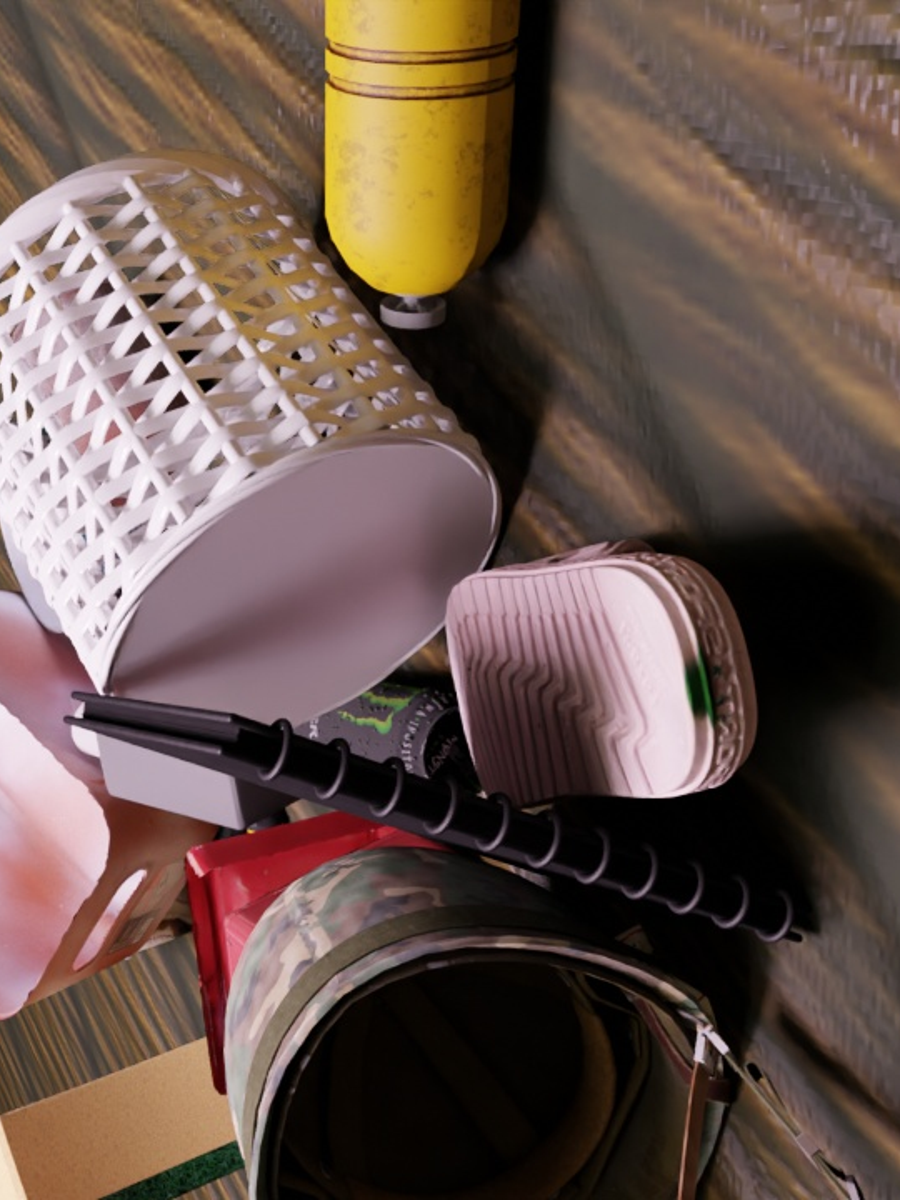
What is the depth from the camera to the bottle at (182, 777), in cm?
88.0
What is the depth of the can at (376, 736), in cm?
73.1
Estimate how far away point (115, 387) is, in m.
0.866
